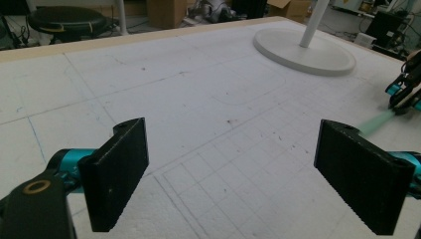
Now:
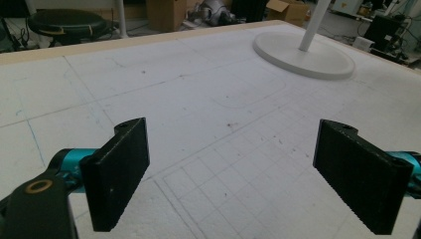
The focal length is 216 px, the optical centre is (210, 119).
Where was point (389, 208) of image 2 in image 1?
on the gripper
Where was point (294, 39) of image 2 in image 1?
[295, 35]
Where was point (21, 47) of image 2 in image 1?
[21, 44]
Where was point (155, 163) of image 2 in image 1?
[155, 160]
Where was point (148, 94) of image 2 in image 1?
[148, 90]
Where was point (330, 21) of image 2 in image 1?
[331, 17]
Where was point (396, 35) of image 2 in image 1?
[398, 31]
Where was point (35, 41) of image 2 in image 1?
[35, 38]
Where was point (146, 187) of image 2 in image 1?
[146, 183]
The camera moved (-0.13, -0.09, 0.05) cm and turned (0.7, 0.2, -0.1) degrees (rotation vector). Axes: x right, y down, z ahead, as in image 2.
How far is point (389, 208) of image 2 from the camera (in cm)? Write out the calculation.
Match in image 1: it moves with the camera, so can't triangulate
Depth by eye ≈ 6.3 cm
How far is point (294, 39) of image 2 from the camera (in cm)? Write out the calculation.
Match in image 1: (295, 35)
Lens distortion: small
With the camera's turn undone = (295, 35) rotated by (-0.7, -0.2, 0.1) degrees = (294, 38)
Shift in y = 38 - 39 = -1 px, too small to triangulate
Depth by eye ≈ 51.4 cm
